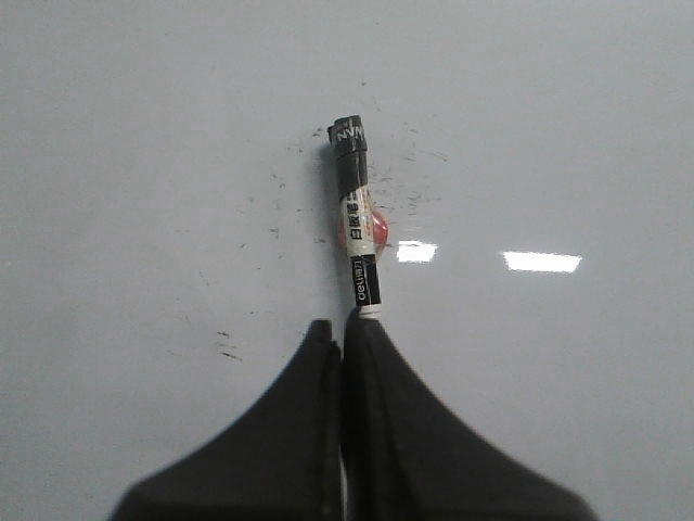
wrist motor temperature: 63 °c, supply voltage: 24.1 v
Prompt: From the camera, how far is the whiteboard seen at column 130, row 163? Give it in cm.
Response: 33 cm

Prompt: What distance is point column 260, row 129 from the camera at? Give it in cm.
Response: 33 cm

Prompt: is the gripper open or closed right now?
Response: the gripper looks closed, with its fingers together.

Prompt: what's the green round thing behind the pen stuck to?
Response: it's red, and on the whiteboard

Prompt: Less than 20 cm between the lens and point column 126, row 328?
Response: no

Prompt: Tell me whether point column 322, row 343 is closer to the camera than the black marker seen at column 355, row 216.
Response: yes

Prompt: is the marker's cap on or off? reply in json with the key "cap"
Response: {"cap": "on"}

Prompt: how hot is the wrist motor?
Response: the wrist motor is at 63 °c.

